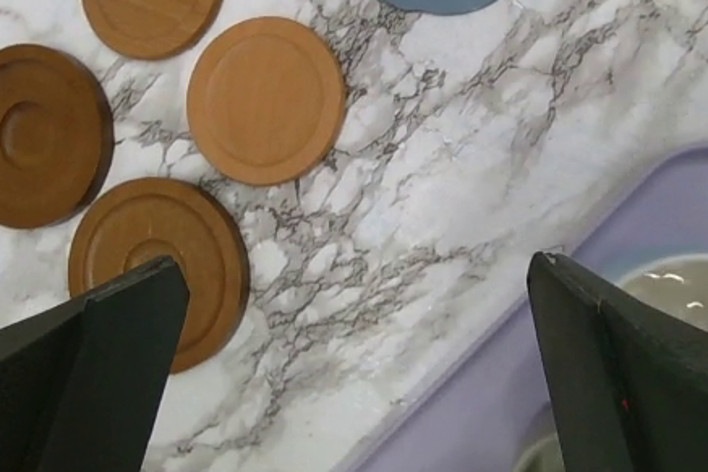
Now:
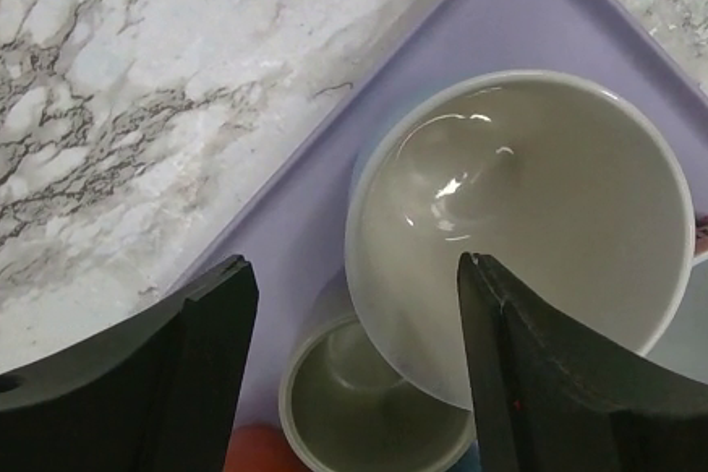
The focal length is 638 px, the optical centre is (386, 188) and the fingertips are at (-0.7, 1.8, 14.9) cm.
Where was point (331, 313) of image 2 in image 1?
[541, 434]
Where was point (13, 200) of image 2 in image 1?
[307, 324]
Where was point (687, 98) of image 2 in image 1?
out of view
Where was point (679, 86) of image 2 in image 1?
out of view
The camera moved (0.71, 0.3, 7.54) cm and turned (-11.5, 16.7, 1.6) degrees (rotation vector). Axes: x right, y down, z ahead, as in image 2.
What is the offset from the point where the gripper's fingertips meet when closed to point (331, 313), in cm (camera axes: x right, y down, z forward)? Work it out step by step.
In image 1: (541, 434)
Lens distortion: too large to triangulate
Estimated depth ≈ 21.0 cm
Right of the camera = (x - centre x) * depth / focal length = (331 - 386) * 21.0 / 638 = -1.8 cm
Down from the camera = (y - centre y) * depth / focal length = (313 - 188) * 21.0 / 638 = 4.1 cm
Offset = (right, down, depth) - fingertips = (-1.8, 4.1, 21.0) - (-0.7, 1.8, 14.9) = (-1.1, 2.3, 6.1) cm
Would the fingertips close on that exact spot? no
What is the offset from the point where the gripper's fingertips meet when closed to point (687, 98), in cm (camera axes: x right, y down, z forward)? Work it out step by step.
In image 1: out of view, so can't triangulate
Estimated depth ≈ 24.0 cm
Right of the camera = (x - centre x) * depth / focal length = (687 - 386) * 24.0 / 638 = 11.3 cm
Down from the camera = (y - centre y) * depth / focal length = (98 - 188) * 24.0 / 638 = -3.4 cm
Offset = (right, down, depth) - fingertips = (11.3, -3.4, 24.0) - (-0.7, 1.8, 14.9) = (12.0, -5.2, 9.1) cm
Would the fingertips close on that exact spot? no
